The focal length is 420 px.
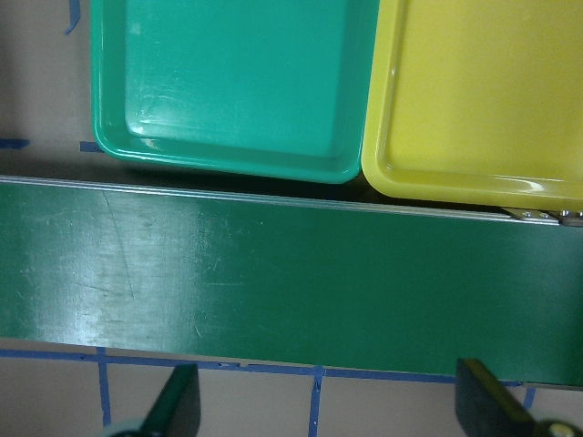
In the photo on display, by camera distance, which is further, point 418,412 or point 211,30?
point 418,412

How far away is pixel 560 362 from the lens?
37.6cm

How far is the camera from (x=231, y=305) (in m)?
0.374

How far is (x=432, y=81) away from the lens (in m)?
0.384

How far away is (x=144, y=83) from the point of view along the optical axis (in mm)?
394

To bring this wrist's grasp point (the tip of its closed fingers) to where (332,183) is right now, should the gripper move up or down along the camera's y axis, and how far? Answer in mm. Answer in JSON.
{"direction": "up", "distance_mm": 90}

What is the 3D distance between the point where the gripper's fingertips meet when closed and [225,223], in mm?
214

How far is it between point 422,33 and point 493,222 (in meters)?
0.176

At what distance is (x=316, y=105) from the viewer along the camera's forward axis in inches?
15.51

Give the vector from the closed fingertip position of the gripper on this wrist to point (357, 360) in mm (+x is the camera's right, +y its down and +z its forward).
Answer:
(46, 70, 223)

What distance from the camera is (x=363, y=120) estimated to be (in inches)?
14.74

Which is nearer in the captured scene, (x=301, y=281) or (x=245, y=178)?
(x=301, y=281)

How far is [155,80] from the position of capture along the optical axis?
39.3 centimetres

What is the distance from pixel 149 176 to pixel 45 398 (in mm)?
306

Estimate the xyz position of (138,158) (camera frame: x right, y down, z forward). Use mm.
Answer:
(-143, -55, 391)

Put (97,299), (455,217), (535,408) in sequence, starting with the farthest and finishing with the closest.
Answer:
(535,408) → (97,299) → (455,217)

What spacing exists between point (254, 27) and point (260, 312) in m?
0.254

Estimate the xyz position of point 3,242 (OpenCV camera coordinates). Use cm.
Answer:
(-25.3, 2.1, 36.7)

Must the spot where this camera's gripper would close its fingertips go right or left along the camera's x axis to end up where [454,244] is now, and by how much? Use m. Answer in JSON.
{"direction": "right", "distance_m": 0.122}

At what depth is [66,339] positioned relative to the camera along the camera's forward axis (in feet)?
1.271

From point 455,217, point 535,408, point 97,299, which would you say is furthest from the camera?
point 535,408

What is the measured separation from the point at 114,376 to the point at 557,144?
0.525 metres

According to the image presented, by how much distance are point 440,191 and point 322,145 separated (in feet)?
0.380

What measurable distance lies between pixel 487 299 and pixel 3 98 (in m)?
0.485

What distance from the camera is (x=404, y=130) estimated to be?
39.6cm

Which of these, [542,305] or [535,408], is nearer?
[542,305]

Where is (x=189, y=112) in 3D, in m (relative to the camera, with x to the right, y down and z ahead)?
(-0.097, -0.100, 0.399)
